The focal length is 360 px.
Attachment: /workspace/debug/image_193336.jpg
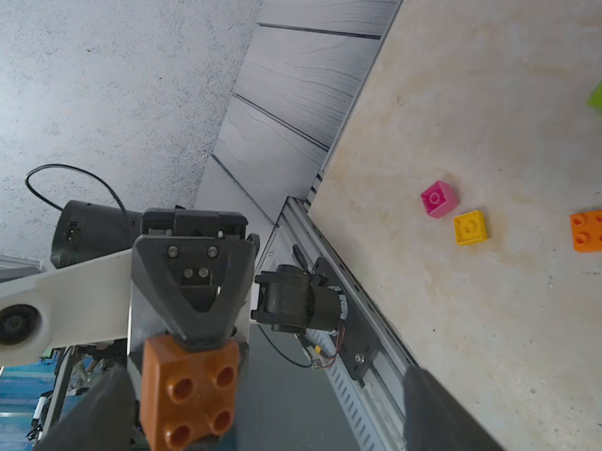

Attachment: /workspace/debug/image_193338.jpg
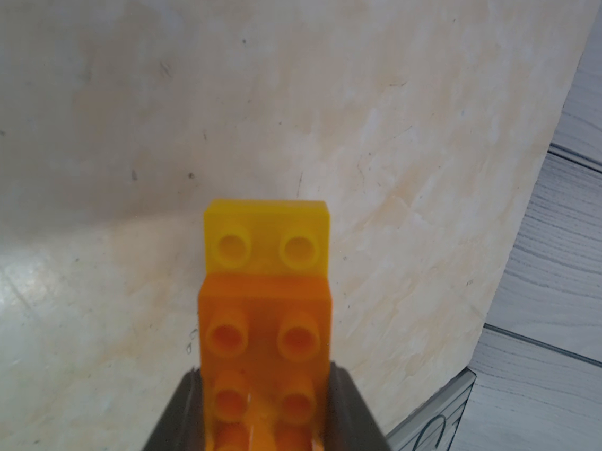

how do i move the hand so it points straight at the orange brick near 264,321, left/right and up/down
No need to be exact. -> 1 mm to the left, 23 mm up
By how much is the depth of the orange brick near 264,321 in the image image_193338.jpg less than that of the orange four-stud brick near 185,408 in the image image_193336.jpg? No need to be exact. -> 43 mm
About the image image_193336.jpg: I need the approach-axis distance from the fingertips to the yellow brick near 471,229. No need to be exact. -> Roughly 278 mm
